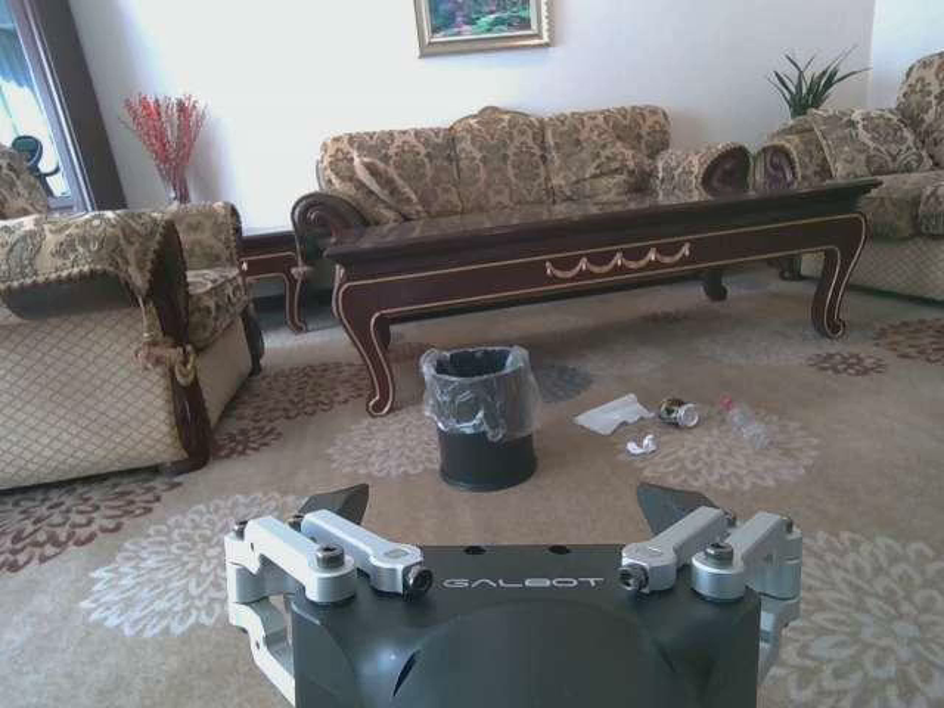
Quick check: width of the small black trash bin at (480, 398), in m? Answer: around 0.213 metres
